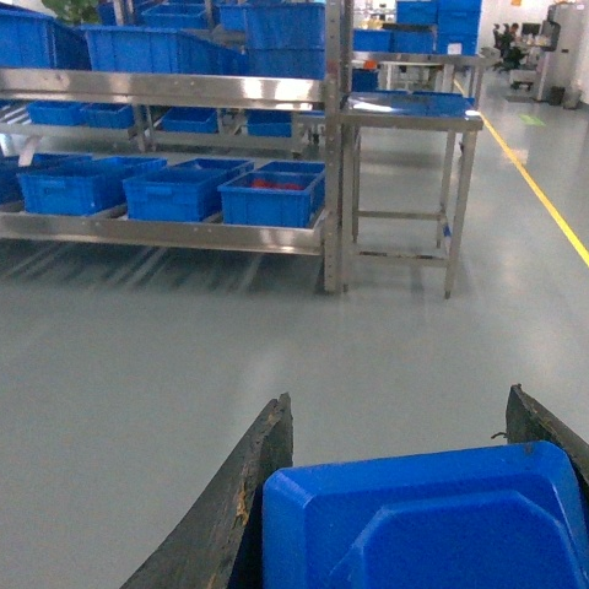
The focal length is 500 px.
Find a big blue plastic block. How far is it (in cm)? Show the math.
Pixel: (495, 540)
Endpoints: (356, 539), (569, 539)
Span in pixels = 569 − 356 = 213 px
True span ≈ 2.7 cm
Depth = focal length × true span ÷ span in pixels = 500 × 2.7 ÷ 213 = 6.3 cm
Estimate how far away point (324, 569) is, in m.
0.06
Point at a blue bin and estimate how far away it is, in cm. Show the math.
Pixel: (271, 207)
Endpoints: (222, 196), (314, 201)
Span in pixels = √((314 − 222)² + (201 − 196)²) = 92 px
True span ≈ 35.6 cm
Depth = focal length × true span ÷ span in pixels = 500 × 35.6 ÷ 92 = 193.5 cm
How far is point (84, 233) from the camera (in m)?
2.02
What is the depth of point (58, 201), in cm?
203.2
